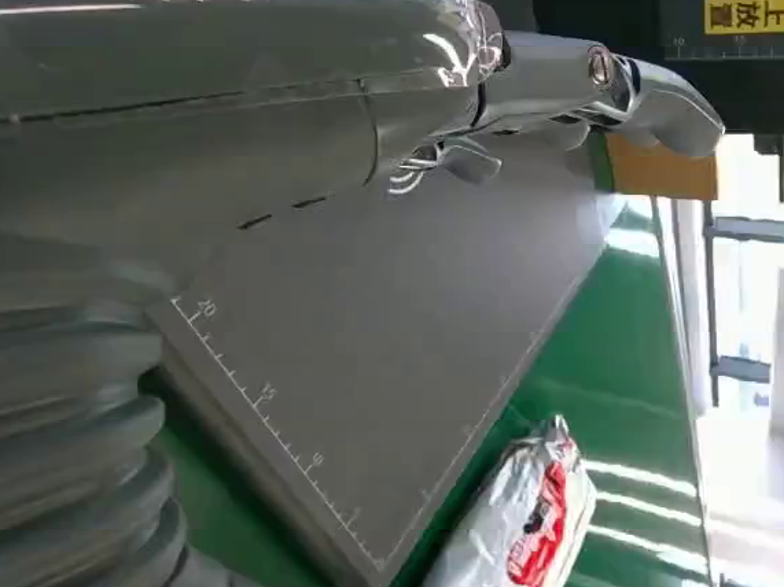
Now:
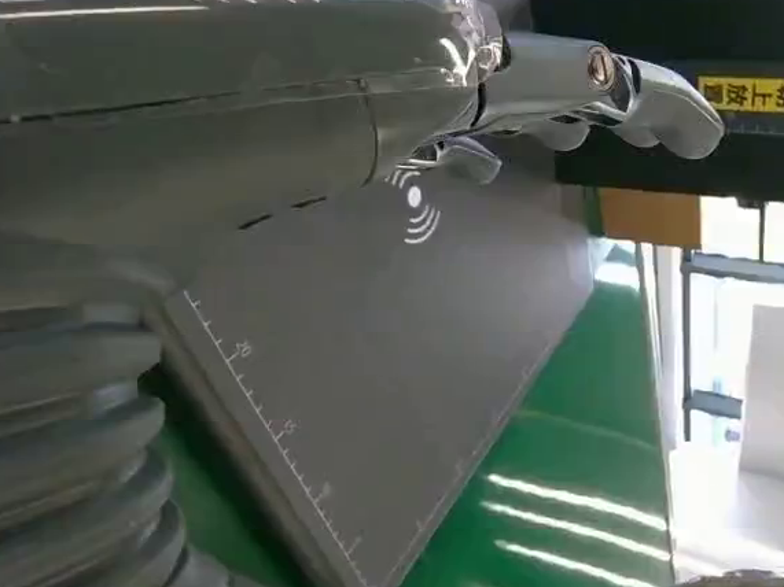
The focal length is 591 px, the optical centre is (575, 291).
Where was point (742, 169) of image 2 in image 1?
[759, 100]
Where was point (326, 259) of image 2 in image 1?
[297, 210]
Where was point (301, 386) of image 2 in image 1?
[278, 347]
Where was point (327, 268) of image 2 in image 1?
[299, 219]
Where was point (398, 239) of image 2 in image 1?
[381, 189]
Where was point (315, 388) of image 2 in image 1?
[294, 350]
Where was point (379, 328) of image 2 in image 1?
[365, 285]
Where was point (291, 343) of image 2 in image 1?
[263, 301]
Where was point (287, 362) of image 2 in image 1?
[260, 322]
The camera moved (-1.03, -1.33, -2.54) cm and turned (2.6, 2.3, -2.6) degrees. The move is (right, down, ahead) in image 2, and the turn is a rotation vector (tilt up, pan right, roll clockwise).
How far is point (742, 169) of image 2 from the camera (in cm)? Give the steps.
Match in image 1: (759, 100)
Lens distortion: small
With the camera's turn undone = (759, 100) rotated by (-2.6, -2.3, 2.6) degrees = (739, 139)
Parallax in y = 139 − 169 = -30 px
Pixels from centre = 139 − 291 = -152 px
Depth = (focal length × move down − pixels from centre × move ahead) ÷ parallax = (591 × (-1.33) − (-152) × (-2.54)) ÷ (-30) = (-786.03 − 386.08) ÷ (-30) = -1172.11 ÷ (-30) = 39.1 cm
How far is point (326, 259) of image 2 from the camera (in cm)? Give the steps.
Match in image 1: (297, 210)
Lens distortion: small
With the camera's turn undone = (297, 210) rotated by (-2.6, -2.3, 2.6) degrees = (273, 223)
Parallax in x = 273 − 326 = -53 px
Pixels from centre = 273 − 575 = -302 px
Depth = (focal length × move right − pixels from centre × move ahead) ÷ parallax = (591 × (-1.03) − (-302) × (-2.54)) ÷ (-53) = (-608.73 − 767.08) ÷ (-53) = -1375.81 ÷ (-53) = 26.0 cm
